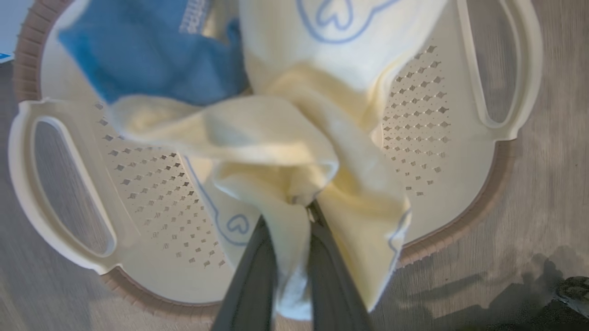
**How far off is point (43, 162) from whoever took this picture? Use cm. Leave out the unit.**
15.5

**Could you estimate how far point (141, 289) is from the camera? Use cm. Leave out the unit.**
16.0

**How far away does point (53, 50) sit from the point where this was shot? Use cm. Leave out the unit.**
14.8

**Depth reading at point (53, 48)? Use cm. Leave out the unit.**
14.8

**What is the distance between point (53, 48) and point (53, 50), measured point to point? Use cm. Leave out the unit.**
0.1

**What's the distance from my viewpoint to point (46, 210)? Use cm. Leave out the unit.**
14.8

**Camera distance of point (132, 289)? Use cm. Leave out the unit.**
15.7

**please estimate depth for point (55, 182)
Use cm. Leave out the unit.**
16.0

